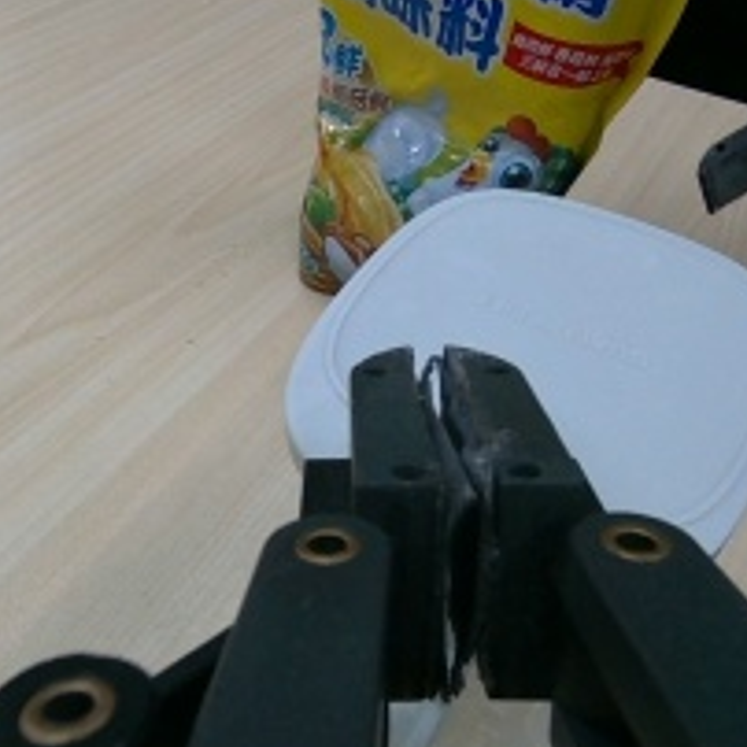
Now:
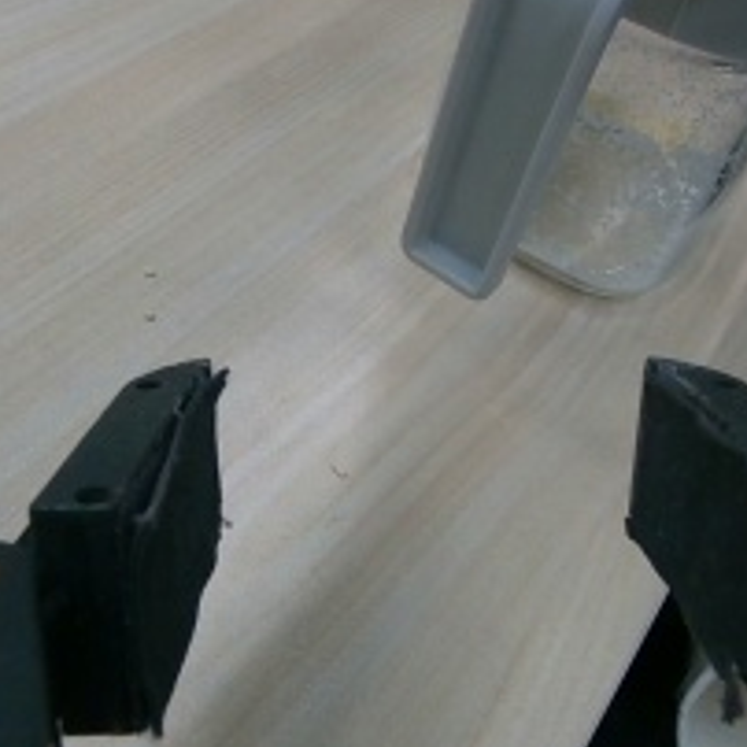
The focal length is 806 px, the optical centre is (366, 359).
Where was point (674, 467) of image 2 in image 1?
on the gripper
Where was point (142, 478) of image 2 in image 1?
on the gripper
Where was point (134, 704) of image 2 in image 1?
on the gripper
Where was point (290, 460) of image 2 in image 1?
out of view
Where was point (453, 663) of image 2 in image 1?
out of view
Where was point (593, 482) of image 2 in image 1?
out of view
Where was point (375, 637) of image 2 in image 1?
out of view
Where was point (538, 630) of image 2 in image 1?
out of view
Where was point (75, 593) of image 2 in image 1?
on the gripper
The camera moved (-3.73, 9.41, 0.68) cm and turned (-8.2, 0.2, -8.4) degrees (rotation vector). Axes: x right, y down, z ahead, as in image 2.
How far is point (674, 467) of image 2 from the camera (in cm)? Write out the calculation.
In image 1: it moves with the camera, so can't triangulate
Depth ≈ 9.2 cm
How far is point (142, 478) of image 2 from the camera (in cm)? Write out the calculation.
In image 1: it moves with the camera, so can't triangulate
Depth ≈ 7.5 cm
